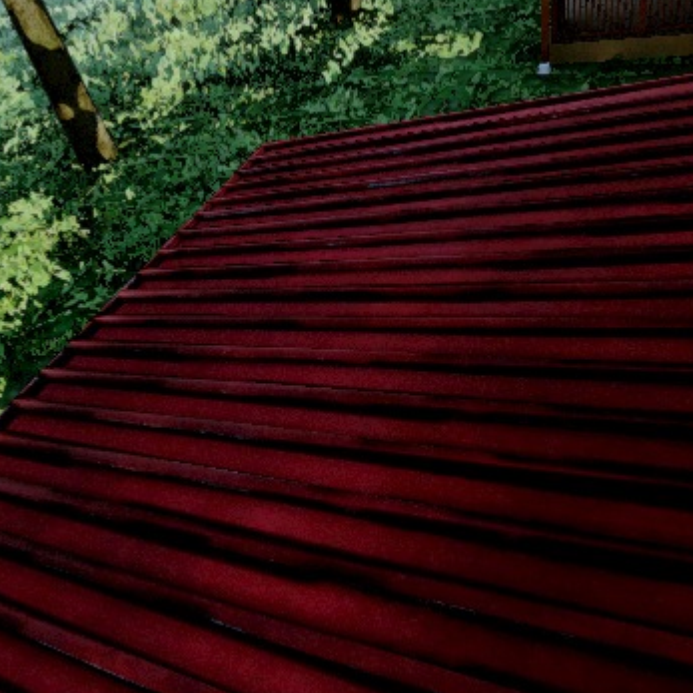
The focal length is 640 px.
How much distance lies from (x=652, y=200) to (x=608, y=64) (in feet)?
36.3

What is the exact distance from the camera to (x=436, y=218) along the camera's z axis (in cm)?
265

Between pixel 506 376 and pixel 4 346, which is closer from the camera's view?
pixel 506 376

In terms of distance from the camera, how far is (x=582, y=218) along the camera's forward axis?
233 cm

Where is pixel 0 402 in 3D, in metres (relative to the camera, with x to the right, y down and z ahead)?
(-4.24, 0.67, 7.61)

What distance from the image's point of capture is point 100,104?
15.5m

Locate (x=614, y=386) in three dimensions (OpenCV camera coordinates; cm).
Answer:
(69, 10, 172)

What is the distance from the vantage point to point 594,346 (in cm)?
184

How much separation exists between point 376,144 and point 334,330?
1.58 meters

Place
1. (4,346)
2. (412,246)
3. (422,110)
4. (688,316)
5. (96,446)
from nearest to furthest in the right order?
(688,316) < (96,446) < (412,246) < (4,346) < (422,110)

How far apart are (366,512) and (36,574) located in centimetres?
98

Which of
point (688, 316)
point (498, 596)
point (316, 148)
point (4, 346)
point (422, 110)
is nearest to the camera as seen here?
point (498, 596)

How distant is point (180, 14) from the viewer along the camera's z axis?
66.9 ft

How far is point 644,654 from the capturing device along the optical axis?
122cm

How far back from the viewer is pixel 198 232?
3236 mm

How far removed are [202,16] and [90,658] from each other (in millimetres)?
20786

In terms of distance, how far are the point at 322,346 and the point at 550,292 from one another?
0.76 meters

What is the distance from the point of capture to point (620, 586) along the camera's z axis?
133 cm

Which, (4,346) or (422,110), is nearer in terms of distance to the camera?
(4,346)

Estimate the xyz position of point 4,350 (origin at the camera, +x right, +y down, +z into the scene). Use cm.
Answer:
(-459, 3, 829)

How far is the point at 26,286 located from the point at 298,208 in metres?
8.01

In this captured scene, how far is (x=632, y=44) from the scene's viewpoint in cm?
1148

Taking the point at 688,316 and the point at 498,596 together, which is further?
the point at 688,316
